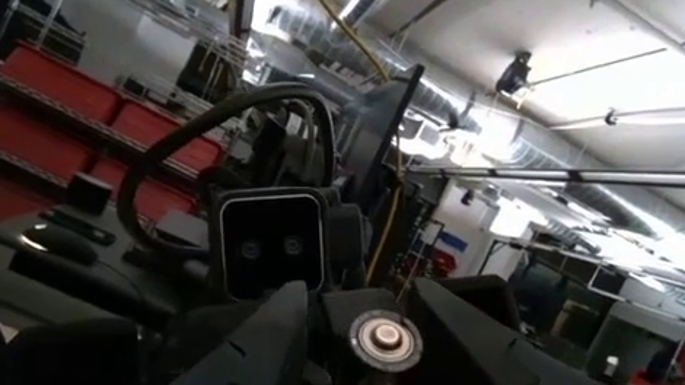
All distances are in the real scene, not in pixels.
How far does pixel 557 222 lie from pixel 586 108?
1.48 m

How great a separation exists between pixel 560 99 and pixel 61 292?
440.2 cm

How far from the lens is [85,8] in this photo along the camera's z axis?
3.71 m

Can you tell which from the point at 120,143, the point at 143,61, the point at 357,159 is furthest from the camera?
the point at 143,61

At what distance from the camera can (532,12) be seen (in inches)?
137.57

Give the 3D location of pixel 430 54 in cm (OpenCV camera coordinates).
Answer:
(81.7, -128.7, 459.2)

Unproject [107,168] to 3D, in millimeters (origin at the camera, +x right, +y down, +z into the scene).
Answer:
(-1160, -119, 2247)

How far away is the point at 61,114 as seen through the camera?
2.14 m

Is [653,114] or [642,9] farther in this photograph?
[653,114]

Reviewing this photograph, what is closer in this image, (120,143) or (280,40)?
(120,143)

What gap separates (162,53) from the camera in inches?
153.10

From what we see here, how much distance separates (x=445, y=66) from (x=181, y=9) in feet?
8.09

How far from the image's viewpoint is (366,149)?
0.95m

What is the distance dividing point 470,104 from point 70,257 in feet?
14.23

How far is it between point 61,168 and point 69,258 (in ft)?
5.53

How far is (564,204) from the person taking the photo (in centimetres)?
533.9

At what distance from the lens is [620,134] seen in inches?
171.78

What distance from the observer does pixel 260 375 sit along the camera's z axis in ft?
0.20

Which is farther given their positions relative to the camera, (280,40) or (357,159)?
(280,40)

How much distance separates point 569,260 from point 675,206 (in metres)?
1.07

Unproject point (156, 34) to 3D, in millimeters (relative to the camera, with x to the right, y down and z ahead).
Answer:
(-1552, -1317, 3888)

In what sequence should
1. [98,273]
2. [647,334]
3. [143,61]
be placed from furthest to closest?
[647,334], [143,61], [98,273]

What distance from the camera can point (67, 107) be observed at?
2153 millimetres
